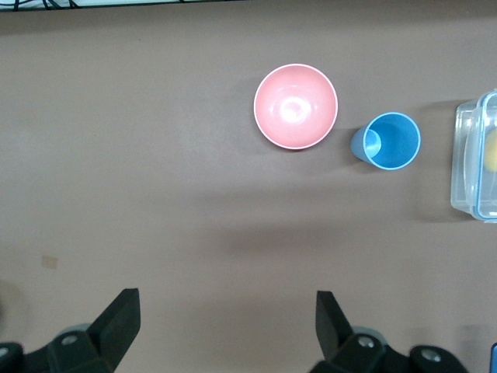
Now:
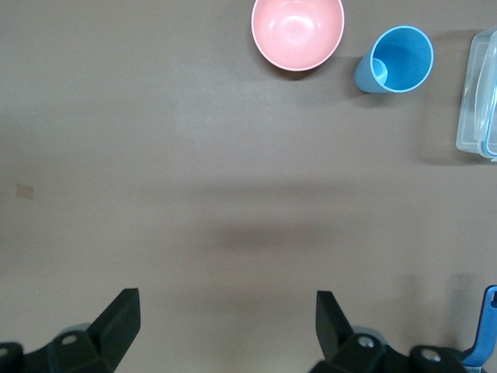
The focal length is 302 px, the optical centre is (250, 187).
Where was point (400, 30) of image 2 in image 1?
[388, 116]
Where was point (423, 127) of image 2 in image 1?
[418, 188]
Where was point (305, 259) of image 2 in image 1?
[314, 316]
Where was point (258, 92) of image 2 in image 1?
[262, 164]
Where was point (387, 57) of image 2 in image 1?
[379, 130]
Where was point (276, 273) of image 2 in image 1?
[287, 331]
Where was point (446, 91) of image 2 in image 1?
[437, 155]
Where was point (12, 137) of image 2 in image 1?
[38, 213]
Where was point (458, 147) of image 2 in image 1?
[453, 205]
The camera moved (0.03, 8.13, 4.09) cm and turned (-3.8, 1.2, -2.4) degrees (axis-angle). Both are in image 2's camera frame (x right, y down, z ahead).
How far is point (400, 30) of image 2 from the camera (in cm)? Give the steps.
In image 1: (388, 116)
Lens distortion: small
Corrected for the turn = (388, 116) rotated by (3.8, -1.2, 2.4) degrees = (386, 101)
Shift in y = 101 - 30 = 71 px
Pixels from centre = 101 - 187 = -86 px
Depth = (focal length * move down - pixels from centre * move ahead) / shift = (302 * 8.13 - (-86) * 4.09) / 71 = (2455.26 - (-351.74)) / 71 = 2807 / 71 = 39.5 cm
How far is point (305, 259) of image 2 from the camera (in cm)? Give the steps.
In image 1: (314, 316)
Lens distortion: small
Corrected for the turn = (314, 316) rotated by (3.8, -1.2, 2.4) degrees = (301, 295)
Shift in y = 295 - 259 = 36 px
Pixels from centre = 295 - 187 = 108 px
Depth = (focal length * move down - pixels from centre * move ahead) / shift = (302 * 8.13 - 108 * 4.09) / 36 = (2455.26 - 441.72) / 36 = 2013.54 / 36 = 55.9 cm
